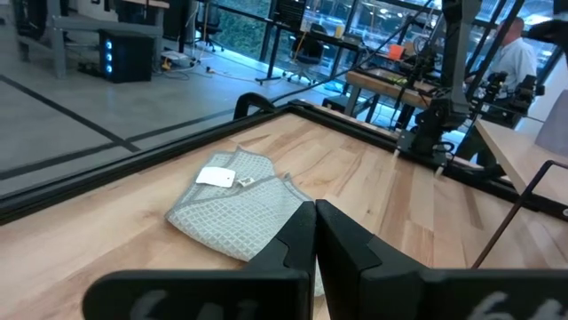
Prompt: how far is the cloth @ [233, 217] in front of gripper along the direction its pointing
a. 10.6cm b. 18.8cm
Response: b

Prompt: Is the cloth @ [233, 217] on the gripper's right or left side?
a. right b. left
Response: b

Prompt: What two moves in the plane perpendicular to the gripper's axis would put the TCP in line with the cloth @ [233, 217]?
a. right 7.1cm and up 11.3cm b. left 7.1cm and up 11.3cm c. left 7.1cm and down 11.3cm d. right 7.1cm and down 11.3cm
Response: c

